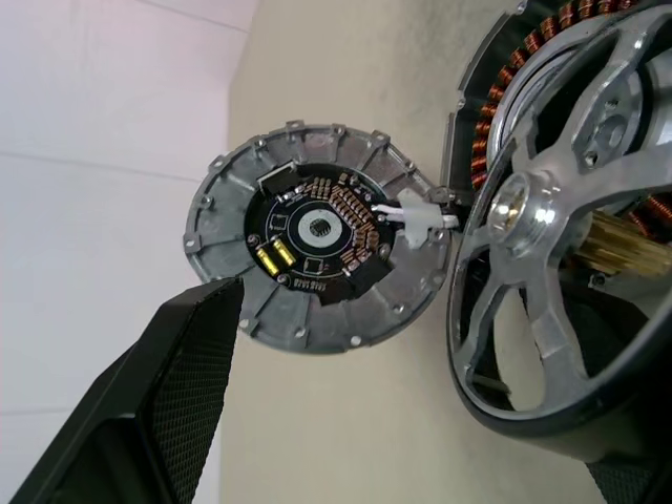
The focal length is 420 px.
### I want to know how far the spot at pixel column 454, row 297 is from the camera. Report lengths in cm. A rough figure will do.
11

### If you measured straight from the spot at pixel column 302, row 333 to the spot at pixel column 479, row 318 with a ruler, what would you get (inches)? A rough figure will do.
2

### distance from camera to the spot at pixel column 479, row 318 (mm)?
92

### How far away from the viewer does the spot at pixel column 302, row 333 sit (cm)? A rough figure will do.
12

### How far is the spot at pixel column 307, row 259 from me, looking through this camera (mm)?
138

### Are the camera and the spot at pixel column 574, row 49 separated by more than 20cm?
Nope

